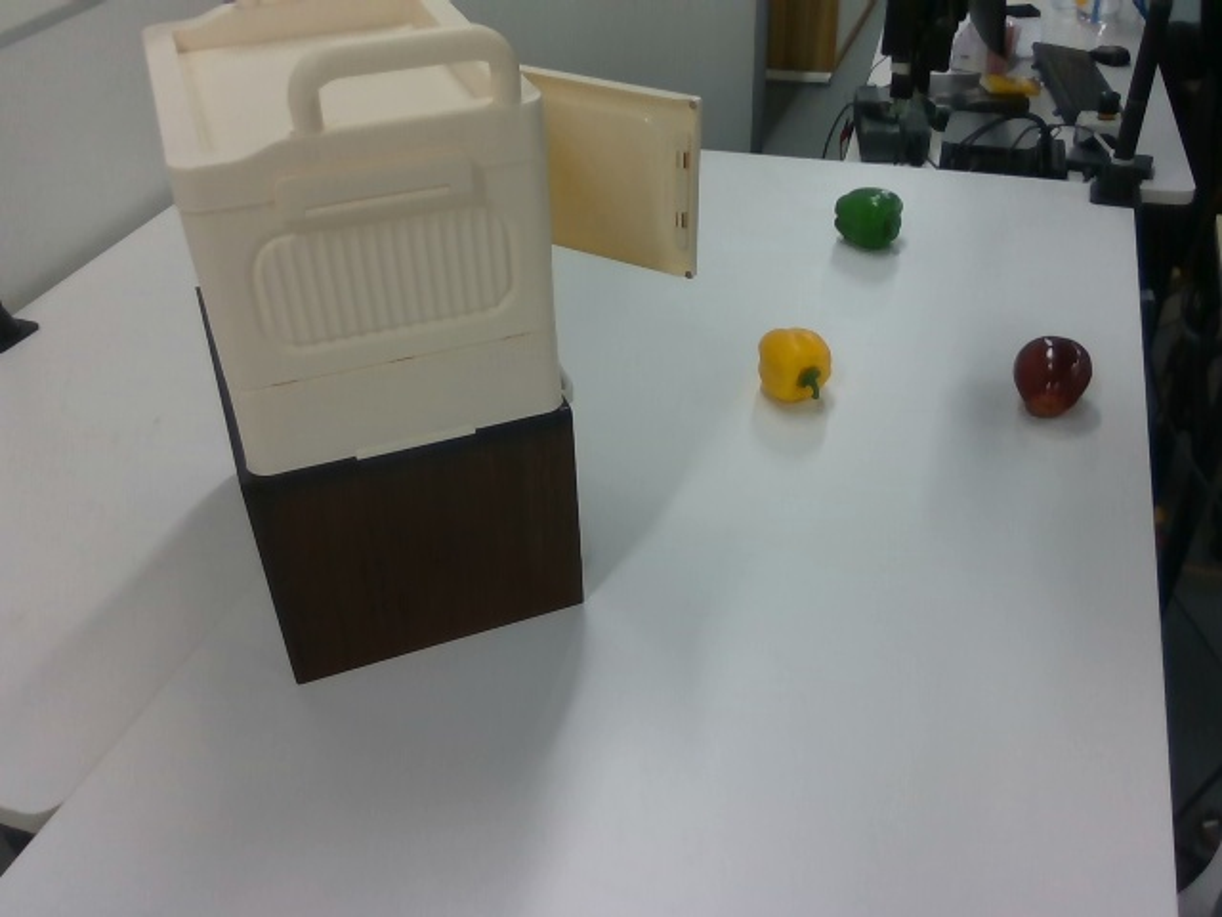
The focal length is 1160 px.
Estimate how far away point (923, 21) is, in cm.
112.3
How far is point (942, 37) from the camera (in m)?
1.190
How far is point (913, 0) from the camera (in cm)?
107.7
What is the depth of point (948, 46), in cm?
119.2
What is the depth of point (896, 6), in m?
1.087
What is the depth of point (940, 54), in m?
1.200
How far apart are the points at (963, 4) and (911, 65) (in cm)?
11.5
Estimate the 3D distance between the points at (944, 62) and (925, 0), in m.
0.114
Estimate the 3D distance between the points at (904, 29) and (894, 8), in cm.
2.1
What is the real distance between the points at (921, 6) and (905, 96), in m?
0.084
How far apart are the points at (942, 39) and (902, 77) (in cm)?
10.0
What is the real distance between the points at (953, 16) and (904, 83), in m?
0.096
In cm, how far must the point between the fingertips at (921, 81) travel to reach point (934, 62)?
4.4
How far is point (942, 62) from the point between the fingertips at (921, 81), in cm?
4.4
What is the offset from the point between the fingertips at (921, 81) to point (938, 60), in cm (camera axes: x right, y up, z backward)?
2.4, 2.9, -2.2
